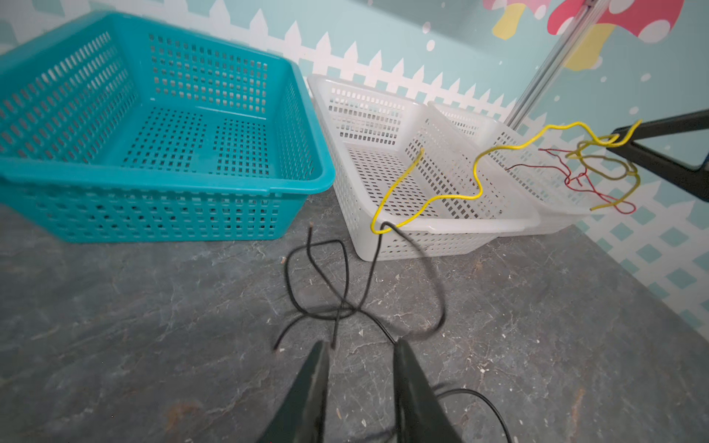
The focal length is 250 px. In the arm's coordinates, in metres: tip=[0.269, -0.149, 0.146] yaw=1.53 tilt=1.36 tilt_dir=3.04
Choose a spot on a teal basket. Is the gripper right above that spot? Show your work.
Teal basket: at (161, 136)
Going straight down, the gripper lands at: (297, 442)
Offset right in the picture: about -0.250 m
Offset up in the picture: about 0.298 m
Picture right, in the arm's axes = (cos(yaw), sin(yaw)) = (cos(1.53), sin(1.53)) = (0.041, 0.999)
Picture up, in the arm's axes = (-sin(yaw), cos(yaw)) = (-0.999, 0.041)
Move = offset right * picture right + offset up * picture up = -0.250 * (0.041, 0.999) + 0.298 * (-0.999, 0.041) = (-0.308, -0.238) m
Target = tip + move = (0.269, -0.149) + (-0.308, -0.238) = (-0.039, -0.387) m
Length of the move = sqrt((-0.308)^2 + (-0.238)^2) = 0.389 m
Lined up (within 0.02 m)? 0.389 >= 0.02, so no
